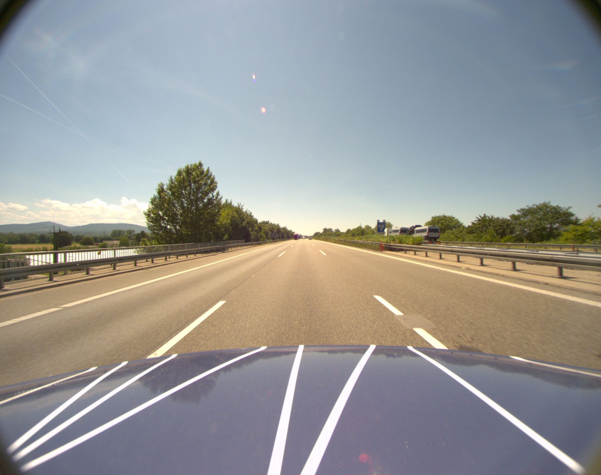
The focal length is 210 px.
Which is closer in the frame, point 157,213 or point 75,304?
point 75,304

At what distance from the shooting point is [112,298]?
6254mm

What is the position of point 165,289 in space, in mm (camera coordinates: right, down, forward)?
(-4659, 1694, 7242)

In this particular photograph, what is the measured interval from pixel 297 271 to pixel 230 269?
4.00 metres

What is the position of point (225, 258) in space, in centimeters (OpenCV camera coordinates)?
(-639, 156, 1765)

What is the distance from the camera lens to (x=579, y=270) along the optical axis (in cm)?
542

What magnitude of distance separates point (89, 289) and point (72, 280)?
2176 millimetres

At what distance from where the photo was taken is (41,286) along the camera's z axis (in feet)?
24.9

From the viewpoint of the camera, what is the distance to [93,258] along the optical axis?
10.6 meters

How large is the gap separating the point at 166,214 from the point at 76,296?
58.7ft

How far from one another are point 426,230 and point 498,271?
104ft

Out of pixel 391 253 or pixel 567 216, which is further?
pixel 567 216

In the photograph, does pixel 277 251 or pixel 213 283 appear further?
pixel 277 251

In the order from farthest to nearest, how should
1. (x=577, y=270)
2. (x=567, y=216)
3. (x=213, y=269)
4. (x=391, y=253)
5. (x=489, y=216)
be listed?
(x=489, y=216), (x=567, y=216), (x=391, y=253), (x=213, y=269), (x=577, y=270)

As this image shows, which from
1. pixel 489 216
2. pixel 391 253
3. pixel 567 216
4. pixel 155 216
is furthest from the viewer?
pixel 489 216

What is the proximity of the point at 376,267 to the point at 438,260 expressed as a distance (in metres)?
3.97

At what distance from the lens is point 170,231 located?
72.0ft

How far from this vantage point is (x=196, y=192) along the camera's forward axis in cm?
2429

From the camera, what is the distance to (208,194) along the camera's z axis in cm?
2607

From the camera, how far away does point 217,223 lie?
101 feet

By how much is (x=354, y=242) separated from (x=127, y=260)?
25.2 metres

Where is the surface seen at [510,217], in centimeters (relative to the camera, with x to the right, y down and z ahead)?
(3468, -370, 3511)

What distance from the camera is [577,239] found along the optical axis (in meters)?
24.8
